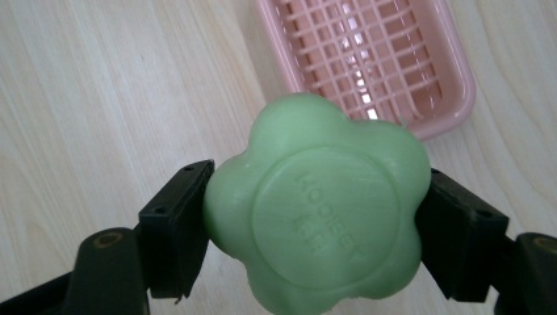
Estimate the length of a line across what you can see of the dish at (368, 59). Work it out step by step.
Physical span ≈ 9.0 cm
Edge pixels: (283, 70), (469, 70)
Span in the image = 469 − 283 = 186 px
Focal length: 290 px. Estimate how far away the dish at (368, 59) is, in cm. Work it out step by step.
Depth = focal length × physical span ÷ span in the image = 290 × 9.0 ÷ 186 = 14.0 cm
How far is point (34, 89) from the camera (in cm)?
17.4
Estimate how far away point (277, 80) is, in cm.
17.1
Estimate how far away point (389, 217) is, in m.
0.072
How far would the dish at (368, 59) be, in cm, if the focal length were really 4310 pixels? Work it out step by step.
Depth = focal length × physical span ÷ span in the image = 4310 × 9.0 ÷ 186 = 208.5 cm
